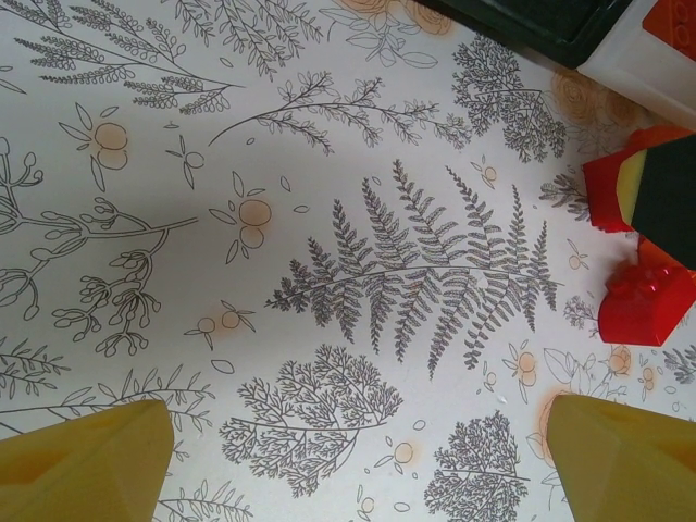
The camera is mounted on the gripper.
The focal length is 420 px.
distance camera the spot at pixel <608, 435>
about 7.3 cm
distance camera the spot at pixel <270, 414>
about 16.5 cm
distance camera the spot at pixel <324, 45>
about 19.1 cm
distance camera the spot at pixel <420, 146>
about 20.6 cm
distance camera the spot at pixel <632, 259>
about 26.0 cm
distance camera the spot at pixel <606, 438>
about 7.4 cm
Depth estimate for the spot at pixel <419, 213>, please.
about 20.2 cm
